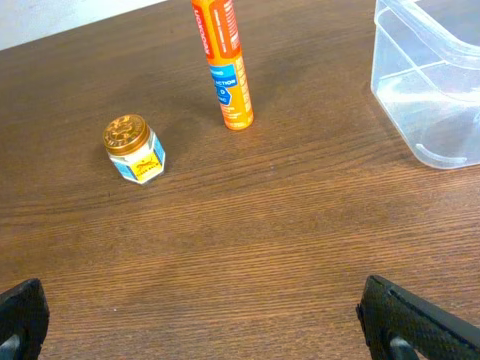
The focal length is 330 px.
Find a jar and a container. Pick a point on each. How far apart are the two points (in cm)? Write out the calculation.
Jar: at (131, 141), depth ≈ 26.1 cm
Container: at (233, 91), depth ≈ 27.3 cm
Offset in the image plane ≈ 9.4 cm
Depth offset = 27.3 - 26.1 = 1.2 cm
Straight-line distance = sqrt(offset in the image plane^2 + depth offset^2) = sqrt(9.4^2 + 1.2^2) = 9.5 cm
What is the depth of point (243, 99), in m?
0.283
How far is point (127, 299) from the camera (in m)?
0.229
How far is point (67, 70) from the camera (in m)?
0.477
